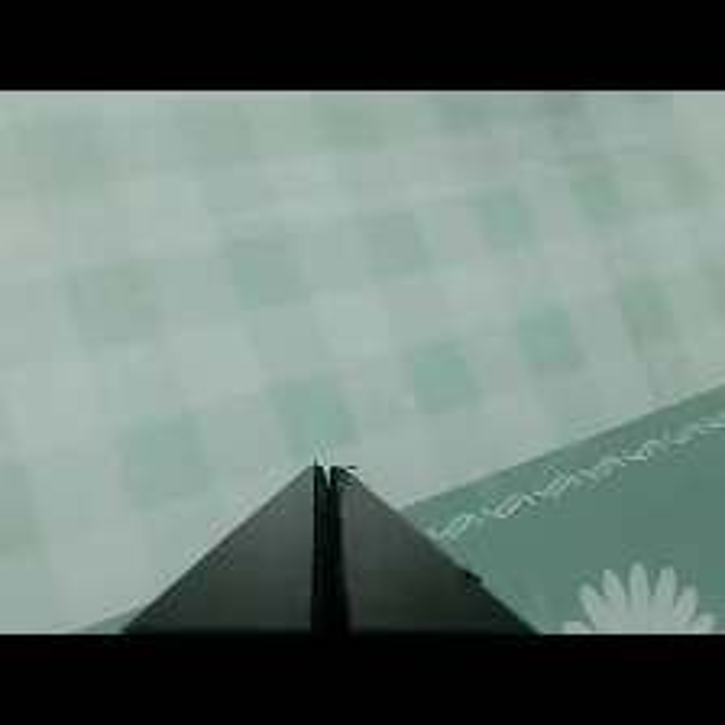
[INFO] spatial distance the spot at x=66, y=118 to the spot at x=98, y=205 (centimeters): 4.4
[INFO] sensor-to-spot at x=542, y=399 distance (centimeters): 43.0
[INFO] the spot at x=66, y=118 depth (centimeters): 36.4
[INFO] measured depth of the spot at x=66, y=441 (centimeters): 33.3
[INFO] distance camera to the spot at x=95, y=257 (centimeters): 35.6
[INFO] estimated depth of the spot at x=98, y=205 (centimeters): 36.2
[INFO] camera range to the spot at x=529, y=616 (centimeters): 39.9
